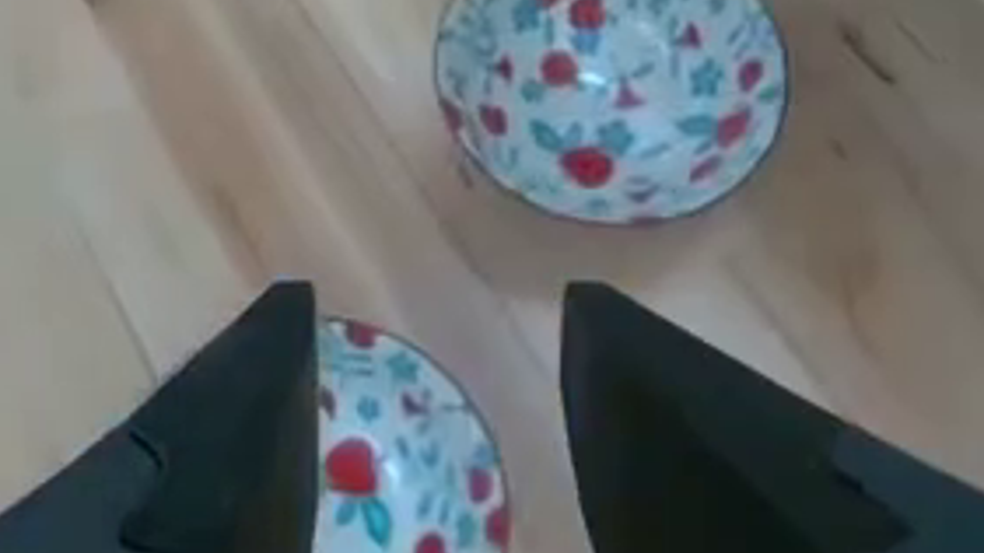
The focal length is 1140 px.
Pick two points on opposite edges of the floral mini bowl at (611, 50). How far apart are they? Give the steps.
Real size ≈ 12.1 cm
Opposite edges: (435, 71), (786, 71)
Size in the image = 786 − 435 = 351 px
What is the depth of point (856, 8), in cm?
45.6
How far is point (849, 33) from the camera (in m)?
0.452
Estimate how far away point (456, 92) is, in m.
0.405
